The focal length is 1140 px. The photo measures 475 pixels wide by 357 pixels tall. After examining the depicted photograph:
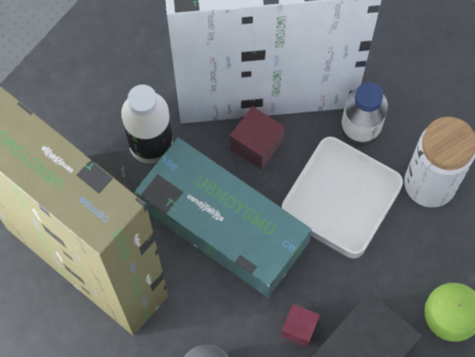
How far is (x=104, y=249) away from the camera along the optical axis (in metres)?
0.937

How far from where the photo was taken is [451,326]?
3.904 ft

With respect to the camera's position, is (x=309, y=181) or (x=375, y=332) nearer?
(x=375, y=332)

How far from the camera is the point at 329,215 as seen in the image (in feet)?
4.202

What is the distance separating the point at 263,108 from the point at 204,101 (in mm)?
77

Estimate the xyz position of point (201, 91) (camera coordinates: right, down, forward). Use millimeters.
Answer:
(-39, -95, 1241)

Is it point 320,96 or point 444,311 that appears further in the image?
point 320,96

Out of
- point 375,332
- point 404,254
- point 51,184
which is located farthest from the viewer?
point 404,254

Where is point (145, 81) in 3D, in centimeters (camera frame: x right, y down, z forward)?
(-10.8, -11.4, 134.0)

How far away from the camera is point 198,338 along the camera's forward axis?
1.237 m

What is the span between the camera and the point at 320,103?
130.5 cm

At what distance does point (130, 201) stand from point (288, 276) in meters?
0.354

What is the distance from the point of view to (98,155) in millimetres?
1308

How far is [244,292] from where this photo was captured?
49.36 inches

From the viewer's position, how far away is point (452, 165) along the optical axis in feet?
3.815

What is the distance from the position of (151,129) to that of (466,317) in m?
0.387

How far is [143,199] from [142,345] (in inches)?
6.23
